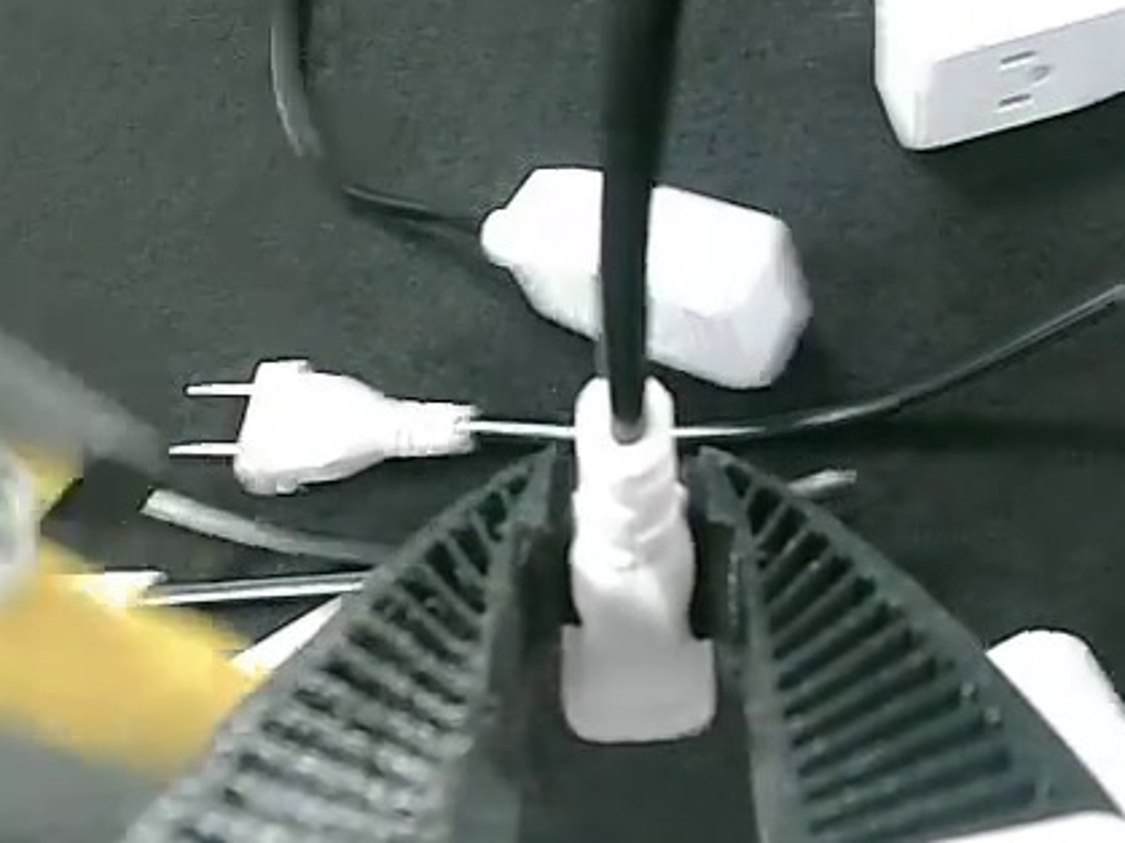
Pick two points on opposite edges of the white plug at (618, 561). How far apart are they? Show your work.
Actual size ≈ 1.2 cm
Opposite edges: (570, 561), (694, 561)
Size in pixels = 694 − 570 = 124 px
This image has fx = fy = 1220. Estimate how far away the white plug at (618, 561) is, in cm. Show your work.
Depth = focal length × actual size / size in pixels = 1220 × 1.2 / 124 = 11.8 cm
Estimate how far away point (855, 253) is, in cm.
22.8
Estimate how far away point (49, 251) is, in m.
0.269
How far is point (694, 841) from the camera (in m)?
0.185
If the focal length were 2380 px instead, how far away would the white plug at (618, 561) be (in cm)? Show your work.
Depth = focal length × actual size / size in pixels = 2380 × 1.2 / 124 = 23.0 cm
